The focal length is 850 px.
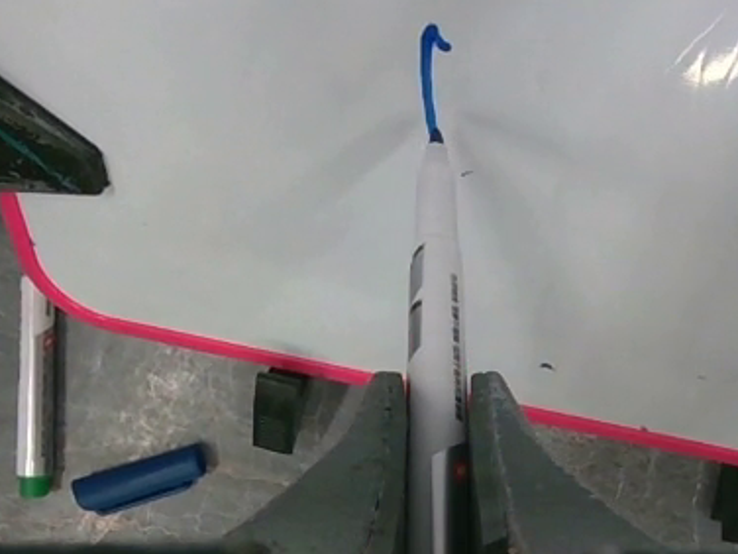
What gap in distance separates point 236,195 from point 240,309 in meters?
0.043

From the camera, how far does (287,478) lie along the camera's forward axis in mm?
289

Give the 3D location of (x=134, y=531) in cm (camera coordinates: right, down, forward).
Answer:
(-7.8, 8.6, 29.2)

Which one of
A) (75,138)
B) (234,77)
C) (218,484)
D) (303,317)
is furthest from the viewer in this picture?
(218,484)

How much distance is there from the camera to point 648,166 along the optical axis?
18.8cm

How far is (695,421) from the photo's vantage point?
23.9 centimetres

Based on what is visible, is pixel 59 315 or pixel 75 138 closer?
pixel 75 138

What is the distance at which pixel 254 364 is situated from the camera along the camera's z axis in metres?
0.291

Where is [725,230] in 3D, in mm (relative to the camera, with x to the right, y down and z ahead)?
(84, -11, 193)

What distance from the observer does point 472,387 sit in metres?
0.121

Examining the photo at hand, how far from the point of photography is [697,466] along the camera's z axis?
27.6 cm

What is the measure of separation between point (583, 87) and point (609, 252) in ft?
0.155

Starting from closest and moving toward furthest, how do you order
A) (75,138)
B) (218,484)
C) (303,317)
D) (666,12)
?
(666,12) < (75,138) < (303,317) < (218,484)

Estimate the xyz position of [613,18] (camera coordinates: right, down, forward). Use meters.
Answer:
(0.049, -0.052, 0.167)

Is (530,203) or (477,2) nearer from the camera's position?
(477,2)

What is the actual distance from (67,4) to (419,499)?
160 mm

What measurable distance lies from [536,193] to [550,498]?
0.128 m

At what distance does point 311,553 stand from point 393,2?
0.136 meters

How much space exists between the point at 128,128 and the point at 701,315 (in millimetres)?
155

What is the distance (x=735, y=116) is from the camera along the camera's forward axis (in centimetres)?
17.3

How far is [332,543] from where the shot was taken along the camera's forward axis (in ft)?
0.237

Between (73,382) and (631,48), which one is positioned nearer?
(631,48)

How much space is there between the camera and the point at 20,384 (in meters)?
0.288
